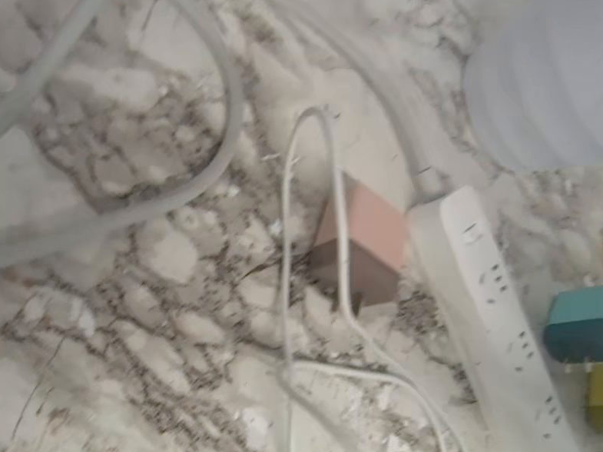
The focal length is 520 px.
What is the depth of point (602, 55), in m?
0.269
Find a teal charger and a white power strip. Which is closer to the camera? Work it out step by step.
Teal charger: at (588, 329), depth: about 33.9 cm
White power strip: at (454, 230), depth: about 28.5 cm
Compare the depths: 28.5 < 33.9
Closer to the camera: white power strip
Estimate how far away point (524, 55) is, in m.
0.307
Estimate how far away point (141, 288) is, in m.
0.213
